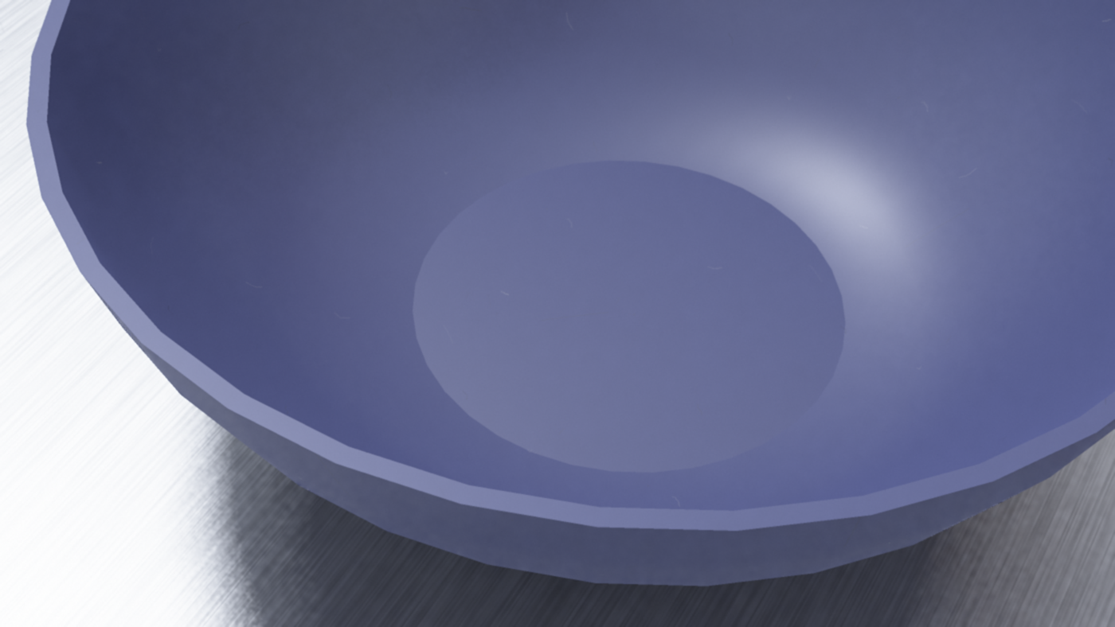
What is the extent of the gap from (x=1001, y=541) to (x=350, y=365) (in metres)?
0.114

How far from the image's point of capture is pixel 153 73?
0.979ft

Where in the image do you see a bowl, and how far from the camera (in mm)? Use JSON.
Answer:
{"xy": [608, 258], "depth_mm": 325}

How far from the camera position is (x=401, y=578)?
0.279m

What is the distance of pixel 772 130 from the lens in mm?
346

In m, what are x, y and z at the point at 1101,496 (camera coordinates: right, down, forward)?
(0.092, 0.031, 0.294)

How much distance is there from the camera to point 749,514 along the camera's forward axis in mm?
210

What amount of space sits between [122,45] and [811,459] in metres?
0.135

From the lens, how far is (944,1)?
333 millimetres

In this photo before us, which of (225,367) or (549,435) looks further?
(549,435)

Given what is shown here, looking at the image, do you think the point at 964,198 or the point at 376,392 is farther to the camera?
the point at 964,198

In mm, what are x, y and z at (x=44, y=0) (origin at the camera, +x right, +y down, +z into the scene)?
(-113, -69, 383)

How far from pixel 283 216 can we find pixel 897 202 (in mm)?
116

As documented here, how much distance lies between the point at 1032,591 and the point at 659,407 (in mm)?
69

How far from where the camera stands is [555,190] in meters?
0.338

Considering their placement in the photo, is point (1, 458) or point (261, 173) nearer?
point (1, 458)

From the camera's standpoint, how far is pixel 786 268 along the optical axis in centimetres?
32.5

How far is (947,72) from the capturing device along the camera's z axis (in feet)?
1.088
